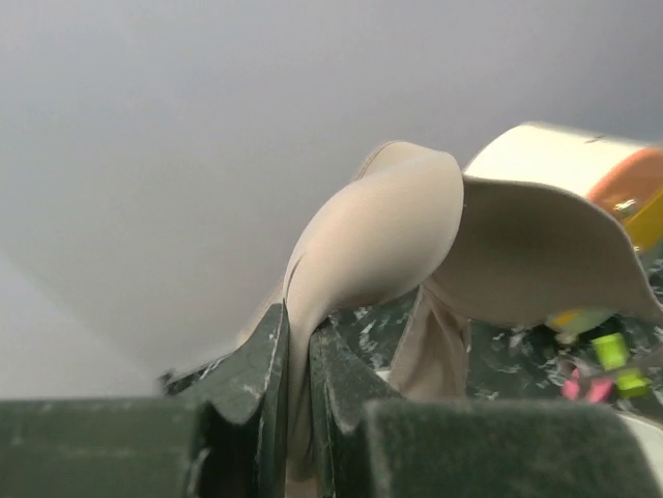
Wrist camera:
Is the spot at pixel <267, 187> out past 1000 mm from the camera? (yes/no) no
Pick the farther one: the spot at pixel <58, 299> or the spot at pixel <239, 86>. Reply in plain English. I'd go with the spot at pixel <58, 299>.
I'd like to know the distance between the spot at pixel <605, 334> and the spot at pixel <267, 187>. Report lengths in mm. A rough figure will do. Reply in plain English. I'd say 534 mm.
Please tell me the depth of the spot at pixel <605, 334> as seen from the camera. Report lengths in mm. A rough figure will do. Reply in plain English. 623 mm, roughly.
What is the depth value of the spot at pixel <17, 387>? Report lengths in mm. A rough figure will do. Reply in plain English. About 611 mm.
Any idea how far the spot at pixel <229, 62> is from the spot at pixel <17, 387>? Report lengths in mm. A rough figure will do. Reply in plain English. Estimated: 548 mm.
